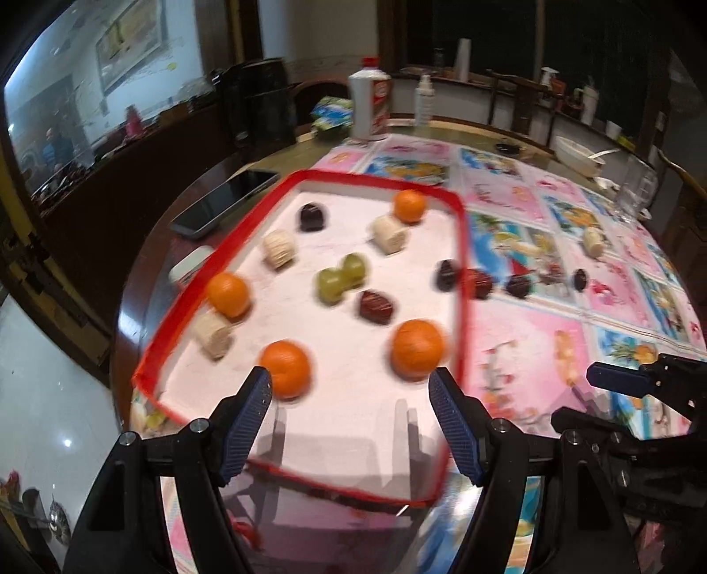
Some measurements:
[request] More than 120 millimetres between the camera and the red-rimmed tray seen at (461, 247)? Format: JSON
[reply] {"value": true}
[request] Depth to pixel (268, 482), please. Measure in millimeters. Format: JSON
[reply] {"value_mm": 128}
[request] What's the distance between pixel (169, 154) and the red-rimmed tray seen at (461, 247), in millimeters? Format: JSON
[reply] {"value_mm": 1304}
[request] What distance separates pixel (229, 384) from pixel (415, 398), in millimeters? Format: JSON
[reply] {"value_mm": 124}
